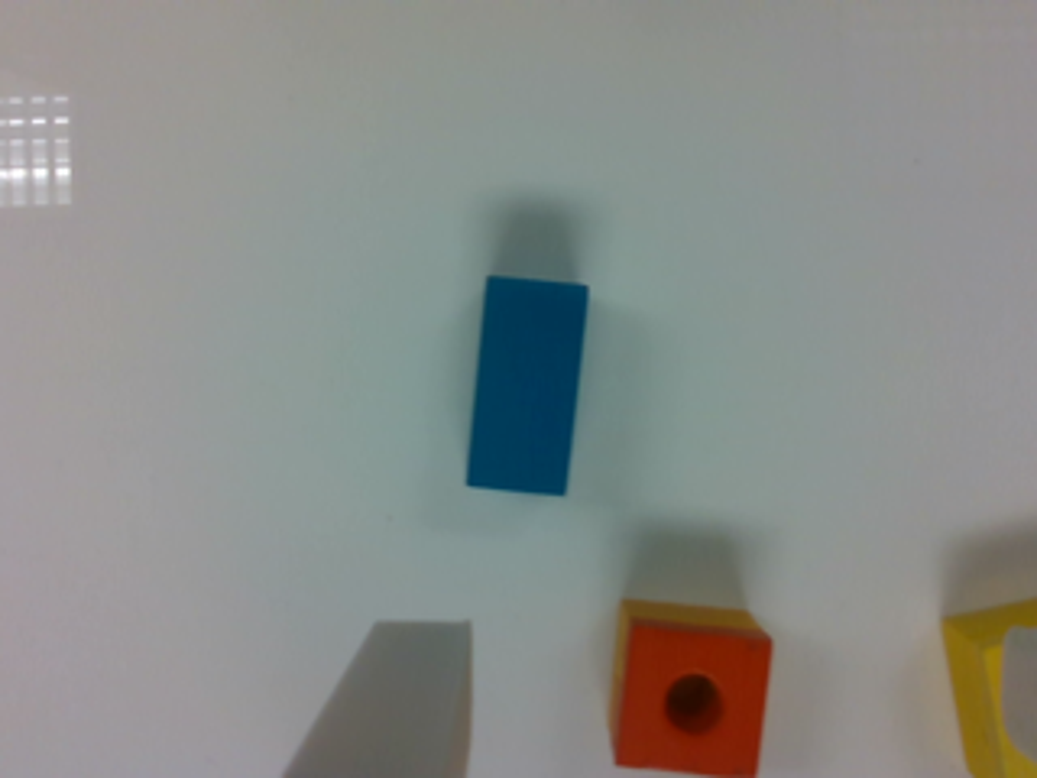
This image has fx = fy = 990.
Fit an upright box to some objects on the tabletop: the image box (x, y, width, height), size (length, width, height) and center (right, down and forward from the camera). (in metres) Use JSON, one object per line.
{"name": "yellow block", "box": [609, 600, 153, 136], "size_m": [0.052, 0.027, 0.019], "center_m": [0.042, 0.074, 0.300]}

